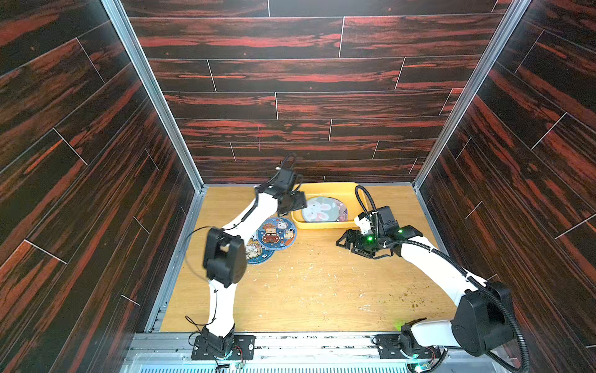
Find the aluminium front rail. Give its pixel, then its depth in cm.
(143, 353), 74.0 cm
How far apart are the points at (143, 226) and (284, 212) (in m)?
0.51
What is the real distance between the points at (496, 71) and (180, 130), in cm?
122.8
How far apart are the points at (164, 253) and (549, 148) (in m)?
1.31
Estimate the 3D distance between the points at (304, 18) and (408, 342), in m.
1.00
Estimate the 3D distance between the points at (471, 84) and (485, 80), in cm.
4.0
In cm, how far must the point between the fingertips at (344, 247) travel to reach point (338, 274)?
13.8
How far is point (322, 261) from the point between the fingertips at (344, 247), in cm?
14.9
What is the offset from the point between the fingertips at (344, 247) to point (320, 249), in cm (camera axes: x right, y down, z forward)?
-7.3, 3.1, 13.8
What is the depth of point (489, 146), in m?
0.78
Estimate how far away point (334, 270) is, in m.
0.93
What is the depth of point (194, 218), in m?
1.10
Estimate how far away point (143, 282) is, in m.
0.81
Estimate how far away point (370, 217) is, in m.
0.70
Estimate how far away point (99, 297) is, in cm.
63.6
